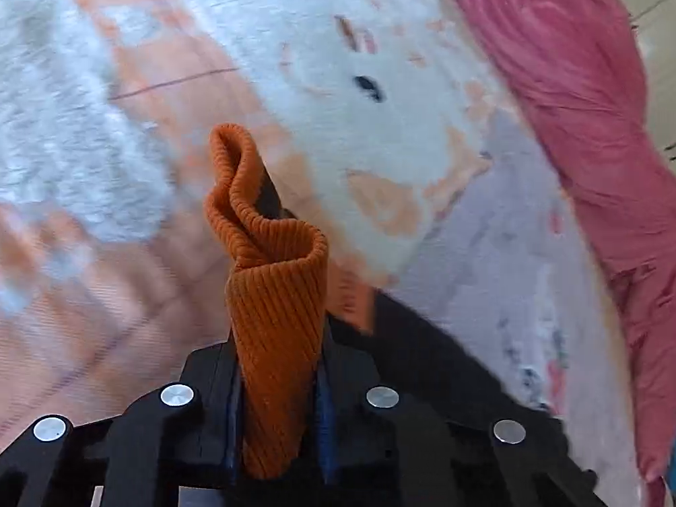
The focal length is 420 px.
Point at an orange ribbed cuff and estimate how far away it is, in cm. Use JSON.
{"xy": [276, 289], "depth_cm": 8.4}
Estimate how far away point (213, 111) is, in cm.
19.0
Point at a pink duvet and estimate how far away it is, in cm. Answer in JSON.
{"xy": [549, 21], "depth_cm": 84.7}
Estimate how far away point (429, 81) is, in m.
0.411
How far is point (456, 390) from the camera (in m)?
0.194
